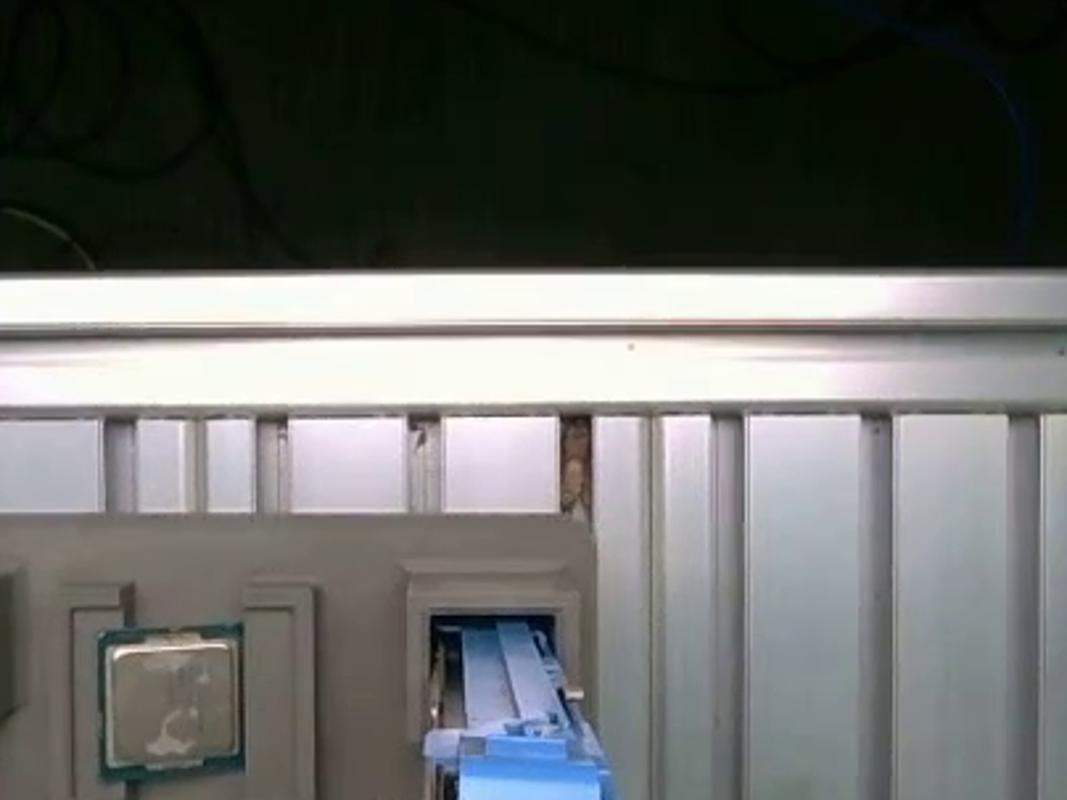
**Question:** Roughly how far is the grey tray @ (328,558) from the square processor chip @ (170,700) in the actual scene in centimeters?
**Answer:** 5.2cm

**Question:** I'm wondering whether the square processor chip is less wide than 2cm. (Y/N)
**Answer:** N

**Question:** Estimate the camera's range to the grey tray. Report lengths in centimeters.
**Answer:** 26.7cm

